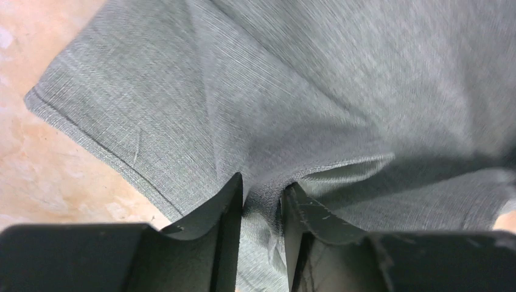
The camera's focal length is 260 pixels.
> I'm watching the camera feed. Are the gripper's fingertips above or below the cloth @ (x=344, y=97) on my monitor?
Below
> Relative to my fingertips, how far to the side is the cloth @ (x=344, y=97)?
1.8 inches to the right
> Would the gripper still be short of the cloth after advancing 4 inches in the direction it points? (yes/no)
No
